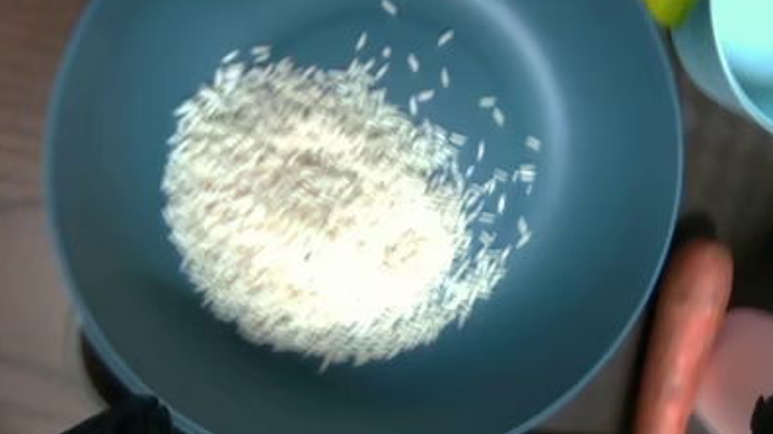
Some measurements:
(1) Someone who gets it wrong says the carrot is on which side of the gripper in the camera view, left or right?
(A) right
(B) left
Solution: (B)
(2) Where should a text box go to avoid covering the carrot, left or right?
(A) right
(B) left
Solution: (B)
